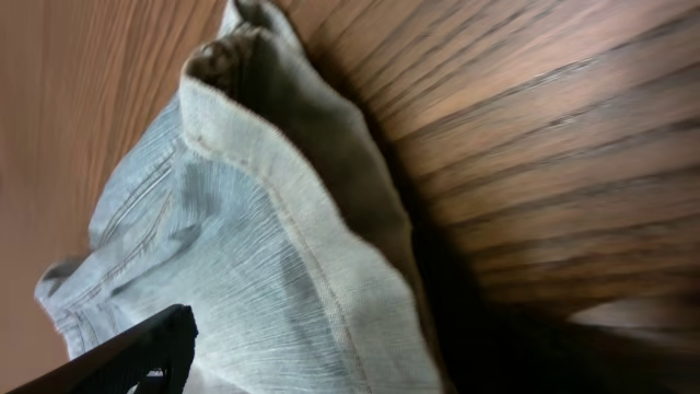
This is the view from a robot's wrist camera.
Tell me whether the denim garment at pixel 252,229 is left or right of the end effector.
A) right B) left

B

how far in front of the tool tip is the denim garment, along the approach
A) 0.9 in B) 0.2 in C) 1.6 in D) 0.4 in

C

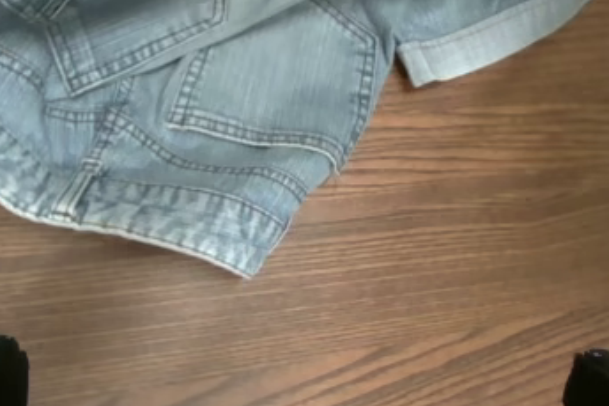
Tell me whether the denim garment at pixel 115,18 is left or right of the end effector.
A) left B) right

A

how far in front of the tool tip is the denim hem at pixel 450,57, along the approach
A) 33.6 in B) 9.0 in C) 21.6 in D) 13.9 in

D

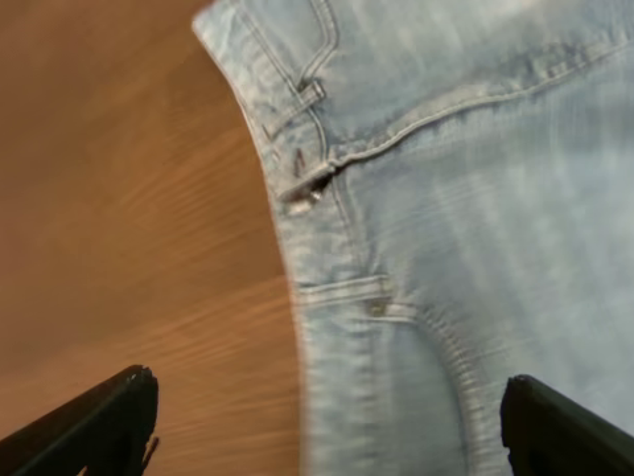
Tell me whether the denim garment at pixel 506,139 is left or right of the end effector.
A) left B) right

B

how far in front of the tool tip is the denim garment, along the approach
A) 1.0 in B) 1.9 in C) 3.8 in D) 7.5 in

D

